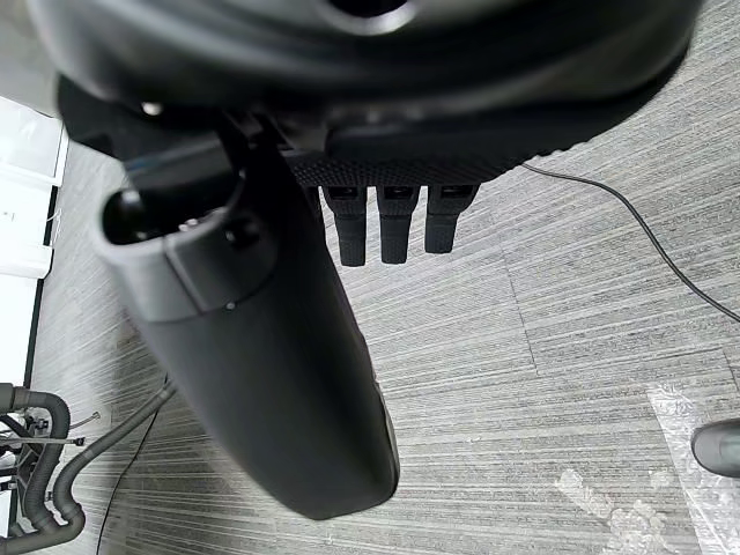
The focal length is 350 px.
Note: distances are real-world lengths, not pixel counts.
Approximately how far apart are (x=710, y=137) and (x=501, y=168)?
659 millimetres

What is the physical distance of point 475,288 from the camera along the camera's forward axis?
0.667 meters

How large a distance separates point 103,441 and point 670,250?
1.377 m

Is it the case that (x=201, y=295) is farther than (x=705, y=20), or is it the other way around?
(x=705, y=20)

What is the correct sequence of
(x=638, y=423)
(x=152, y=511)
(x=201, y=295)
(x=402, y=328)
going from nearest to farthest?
(x=201, y=295) → (x=638, y=423) → (x=402, y=328) → (x=152, y=511)

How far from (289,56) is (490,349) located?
0.645m

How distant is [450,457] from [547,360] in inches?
9.97

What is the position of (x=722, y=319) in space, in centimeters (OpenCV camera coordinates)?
(46.3, 4.8, 45.7)

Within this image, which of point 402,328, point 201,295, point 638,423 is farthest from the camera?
point 402,328

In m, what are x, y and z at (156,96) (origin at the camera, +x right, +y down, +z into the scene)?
(-0.030, -0.026, 0.048)

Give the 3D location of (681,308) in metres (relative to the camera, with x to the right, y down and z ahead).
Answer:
(0.430, 0.035, 0.485)

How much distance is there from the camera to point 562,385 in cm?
55.9

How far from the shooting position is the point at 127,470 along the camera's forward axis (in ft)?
4.314

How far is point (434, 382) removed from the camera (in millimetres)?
686

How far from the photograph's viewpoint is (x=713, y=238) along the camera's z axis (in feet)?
1.577

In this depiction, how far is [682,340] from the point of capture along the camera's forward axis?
18.83 inches

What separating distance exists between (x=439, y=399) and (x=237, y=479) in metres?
0.659

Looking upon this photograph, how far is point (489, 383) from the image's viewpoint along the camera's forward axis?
2.046 ft

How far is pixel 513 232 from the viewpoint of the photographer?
63.8 centimetres

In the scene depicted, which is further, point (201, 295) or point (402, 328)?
point (402, 328)

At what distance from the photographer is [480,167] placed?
0.076 m

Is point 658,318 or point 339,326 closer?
point 339,326

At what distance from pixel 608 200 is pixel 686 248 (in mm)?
126
